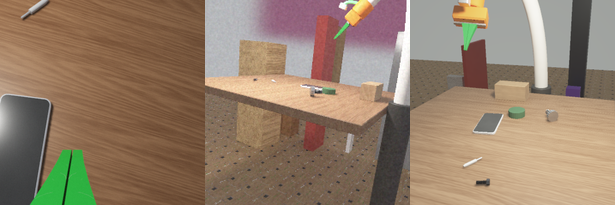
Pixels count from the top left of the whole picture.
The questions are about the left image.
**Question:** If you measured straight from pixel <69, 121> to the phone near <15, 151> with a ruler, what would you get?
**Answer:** roughly 3.2 in

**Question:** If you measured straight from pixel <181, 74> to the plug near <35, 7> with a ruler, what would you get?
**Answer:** roughly 9.9 in

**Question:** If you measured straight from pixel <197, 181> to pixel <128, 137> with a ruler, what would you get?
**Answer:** roughly 4.3 in

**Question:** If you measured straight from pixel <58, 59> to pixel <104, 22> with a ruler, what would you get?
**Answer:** roughly 4.0 in

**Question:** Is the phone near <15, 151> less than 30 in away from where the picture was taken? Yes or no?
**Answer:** yes

